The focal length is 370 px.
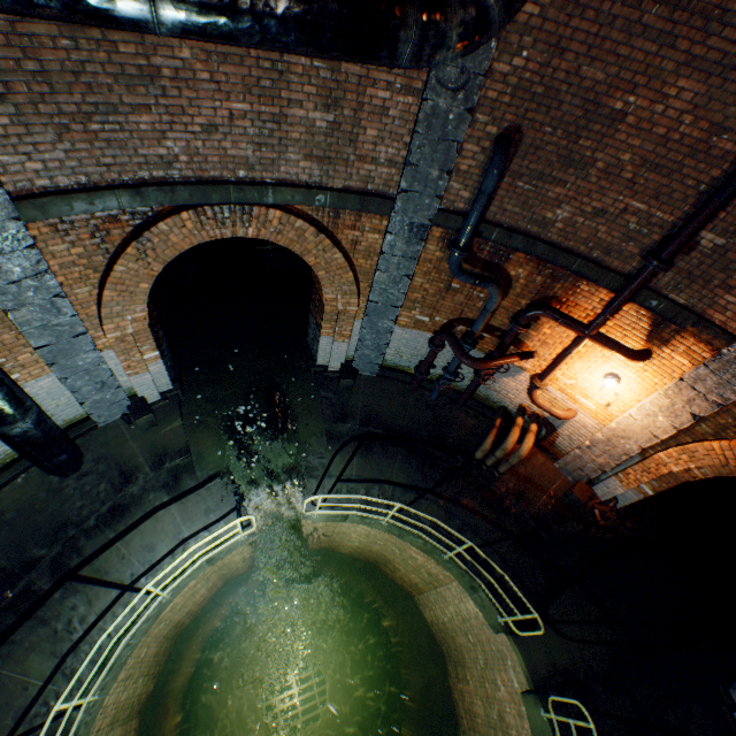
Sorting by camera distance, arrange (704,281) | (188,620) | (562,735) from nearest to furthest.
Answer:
(704,281), (562,735), (188,620)

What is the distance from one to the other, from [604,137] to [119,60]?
573cm

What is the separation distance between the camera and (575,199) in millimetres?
5387

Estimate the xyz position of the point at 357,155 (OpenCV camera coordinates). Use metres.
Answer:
(-0.16, -3.06, 5.30)

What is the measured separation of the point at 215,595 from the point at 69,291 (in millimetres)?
9385

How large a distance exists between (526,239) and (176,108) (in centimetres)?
516

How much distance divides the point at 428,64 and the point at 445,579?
388 inches

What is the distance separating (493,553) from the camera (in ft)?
25.3

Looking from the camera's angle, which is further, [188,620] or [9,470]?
[188,620]

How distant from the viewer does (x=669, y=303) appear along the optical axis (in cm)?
559

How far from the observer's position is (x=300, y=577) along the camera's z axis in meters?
15.8

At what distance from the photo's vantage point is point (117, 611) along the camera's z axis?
599cm

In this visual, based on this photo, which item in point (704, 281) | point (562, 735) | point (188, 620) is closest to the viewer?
point (704, 281)

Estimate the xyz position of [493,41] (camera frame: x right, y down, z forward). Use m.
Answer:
(1.42, -3.69, 4.16)

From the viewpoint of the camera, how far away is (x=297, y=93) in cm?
459

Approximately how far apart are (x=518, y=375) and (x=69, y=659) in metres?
9.23

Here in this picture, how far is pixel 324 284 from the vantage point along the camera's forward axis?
23.5 ft

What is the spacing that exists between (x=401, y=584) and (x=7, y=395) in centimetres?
1079

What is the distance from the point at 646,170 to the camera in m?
4.85

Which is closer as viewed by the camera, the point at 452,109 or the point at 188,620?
the point at 452,109

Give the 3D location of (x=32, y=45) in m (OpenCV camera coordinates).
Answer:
(-3.15, -3.03, 3.45)

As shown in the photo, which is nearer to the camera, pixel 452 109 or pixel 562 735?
pixel 452 109

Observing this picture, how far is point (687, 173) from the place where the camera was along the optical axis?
4.69 m
